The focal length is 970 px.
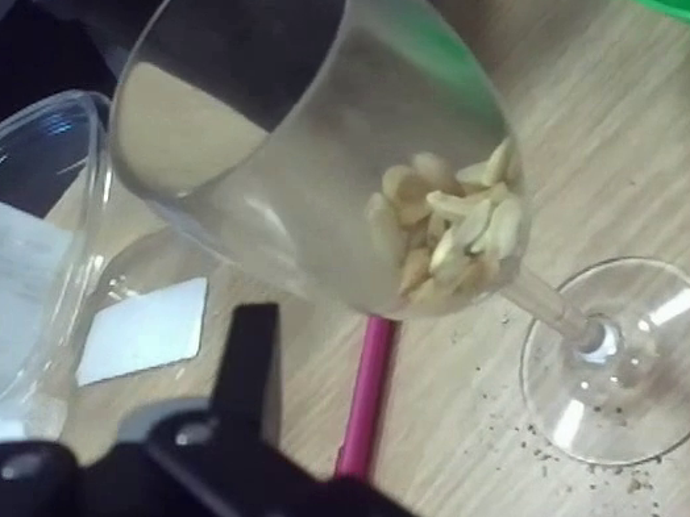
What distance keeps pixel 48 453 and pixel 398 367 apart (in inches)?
12.67

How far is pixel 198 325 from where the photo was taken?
0.526 metres

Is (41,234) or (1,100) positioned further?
(1,100)

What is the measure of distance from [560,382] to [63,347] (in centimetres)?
33.4

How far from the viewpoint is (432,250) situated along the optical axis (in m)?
0.235

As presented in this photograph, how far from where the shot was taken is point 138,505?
0.369 feet

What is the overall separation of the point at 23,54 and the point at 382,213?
2.747m

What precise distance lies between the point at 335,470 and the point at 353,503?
0.330 meters

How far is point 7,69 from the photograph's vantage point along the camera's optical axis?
2.767m

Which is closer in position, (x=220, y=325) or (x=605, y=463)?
(x=605, y=463)

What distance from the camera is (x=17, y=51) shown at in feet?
9.112

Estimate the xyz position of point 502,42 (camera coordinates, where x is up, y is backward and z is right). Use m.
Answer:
(0.105, -0.465, 0.077)

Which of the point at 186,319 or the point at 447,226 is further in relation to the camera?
the point at 186,319

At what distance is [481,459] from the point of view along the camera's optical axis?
15.05 inches

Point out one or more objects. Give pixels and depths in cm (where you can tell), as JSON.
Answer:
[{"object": "wine glass", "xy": [370, 141]}, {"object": "pink pen", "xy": [366, 397], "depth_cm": 42.3}]

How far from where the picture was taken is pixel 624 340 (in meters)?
0.358

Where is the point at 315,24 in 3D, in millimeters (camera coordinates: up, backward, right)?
(60, -244, -8)

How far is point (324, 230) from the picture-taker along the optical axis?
0.215 m
